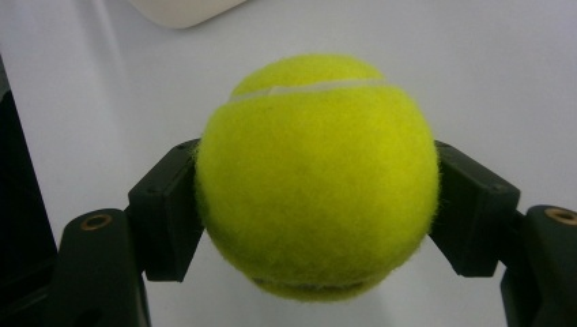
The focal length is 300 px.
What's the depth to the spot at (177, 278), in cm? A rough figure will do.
About 8 cm from the camera.

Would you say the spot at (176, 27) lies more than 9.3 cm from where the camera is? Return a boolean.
true

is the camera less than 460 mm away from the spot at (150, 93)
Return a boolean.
true

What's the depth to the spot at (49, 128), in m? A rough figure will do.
The camera is 0.23 m from the spot at (49, 128).

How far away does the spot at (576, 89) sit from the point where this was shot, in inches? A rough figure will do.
8 in or so.

